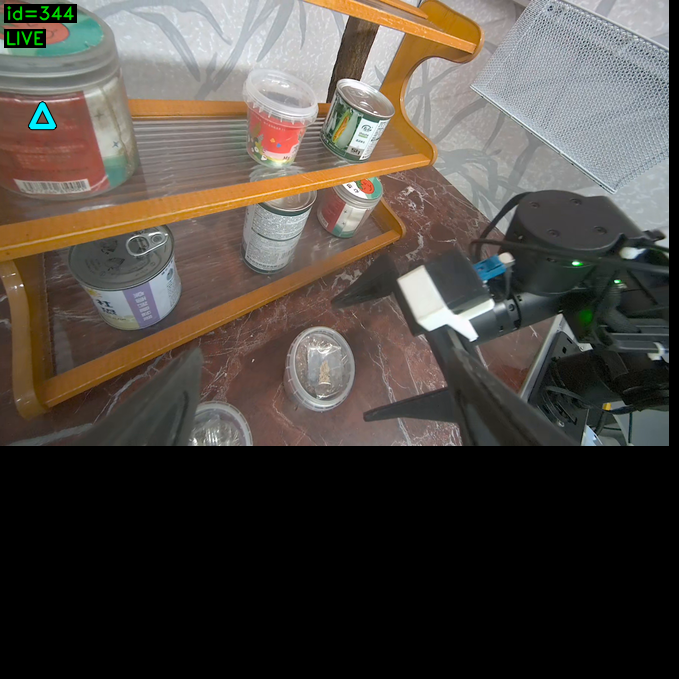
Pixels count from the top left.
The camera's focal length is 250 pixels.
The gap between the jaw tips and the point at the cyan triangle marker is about 7.2 in.
